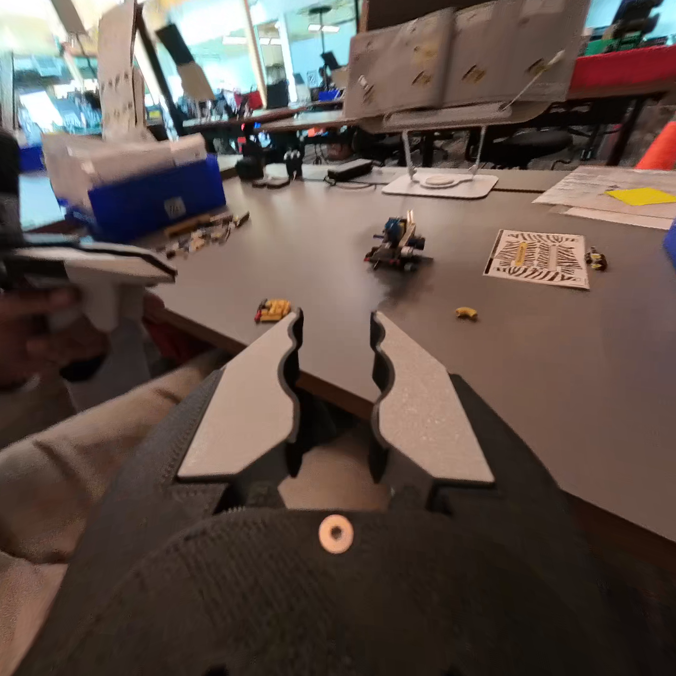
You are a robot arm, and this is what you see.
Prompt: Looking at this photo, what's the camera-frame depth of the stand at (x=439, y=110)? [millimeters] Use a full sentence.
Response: The range from the camera to the stand at (x=439, y=110) is 494 mm.

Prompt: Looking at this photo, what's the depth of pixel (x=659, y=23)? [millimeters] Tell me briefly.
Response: The range from the camera to pixel (x=659, y=23) is 3775 mm.

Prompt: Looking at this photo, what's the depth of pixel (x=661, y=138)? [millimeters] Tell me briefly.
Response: The range from the camera to pixel (x=661, y=138) is 2015 mm.

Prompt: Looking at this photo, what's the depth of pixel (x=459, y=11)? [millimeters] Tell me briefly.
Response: The range from the camera to pixel (x=459, y=11) is 447 mm.

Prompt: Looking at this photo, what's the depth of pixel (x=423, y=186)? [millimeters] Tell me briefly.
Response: The range from the camera to pixel (x=423, y=186) is 641 mm.

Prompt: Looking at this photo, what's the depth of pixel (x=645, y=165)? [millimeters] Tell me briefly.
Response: The range from the camera to pixel (x=645, y=165) is 2047 mm.

